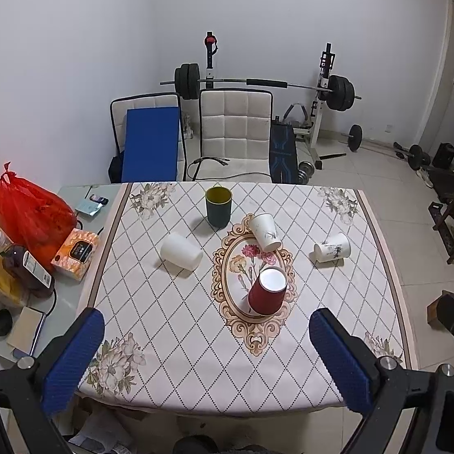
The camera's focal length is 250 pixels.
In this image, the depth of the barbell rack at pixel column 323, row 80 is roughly 68.6 inches.
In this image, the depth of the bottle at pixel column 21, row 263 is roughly 19.7 inches.
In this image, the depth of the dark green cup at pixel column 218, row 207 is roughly 26.7 inches.
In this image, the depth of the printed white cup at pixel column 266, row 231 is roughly 26.1 inches.
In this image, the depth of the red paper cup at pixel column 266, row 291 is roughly 19.9 inches.
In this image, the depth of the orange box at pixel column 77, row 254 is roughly 25.4 inches.
